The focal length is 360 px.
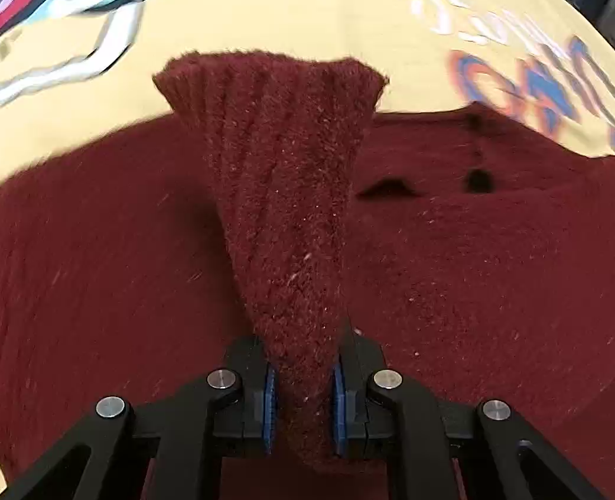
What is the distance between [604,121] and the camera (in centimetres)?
25.3

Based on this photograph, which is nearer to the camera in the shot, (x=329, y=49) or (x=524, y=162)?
(x=524, y=162)

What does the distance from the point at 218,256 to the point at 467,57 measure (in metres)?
0.26

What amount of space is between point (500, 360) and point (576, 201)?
12.4 centimetres

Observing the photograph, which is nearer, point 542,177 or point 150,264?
point 150,264

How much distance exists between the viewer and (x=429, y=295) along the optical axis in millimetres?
161

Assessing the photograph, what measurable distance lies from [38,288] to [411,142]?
209 mm

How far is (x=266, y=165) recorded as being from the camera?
11.6 centimetres

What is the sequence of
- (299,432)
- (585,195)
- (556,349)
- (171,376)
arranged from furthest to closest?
1. (585,195)
2. (556,349)
3. (171,376)
4. (299,432)

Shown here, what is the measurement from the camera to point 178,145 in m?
0.17

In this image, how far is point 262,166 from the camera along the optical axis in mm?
116

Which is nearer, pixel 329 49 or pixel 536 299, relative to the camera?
pixel 536 299

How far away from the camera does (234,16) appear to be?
239 millimetres

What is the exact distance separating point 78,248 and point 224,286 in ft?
0.24

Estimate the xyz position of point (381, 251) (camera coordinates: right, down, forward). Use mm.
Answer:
(34, 1, 166)

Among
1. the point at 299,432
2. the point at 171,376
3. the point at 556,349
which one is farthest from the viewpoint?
the point at 556,349

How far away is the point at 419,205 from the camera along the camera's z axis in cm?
17.6

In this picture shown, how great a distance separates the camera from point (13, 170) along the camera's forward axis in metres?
0.17

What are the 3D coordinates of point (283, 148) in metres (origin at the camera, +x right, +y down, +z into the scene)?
(-0.008, -0.034, 0.119)

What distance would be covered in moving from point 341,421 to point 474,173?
0.547 feet

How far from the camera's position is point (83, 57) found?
210 mm

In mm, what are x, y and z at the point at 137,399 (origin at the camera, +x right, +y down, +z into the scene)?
(-69, 63, 130)

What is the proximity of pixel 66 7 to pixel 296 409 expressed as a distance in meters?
0.39
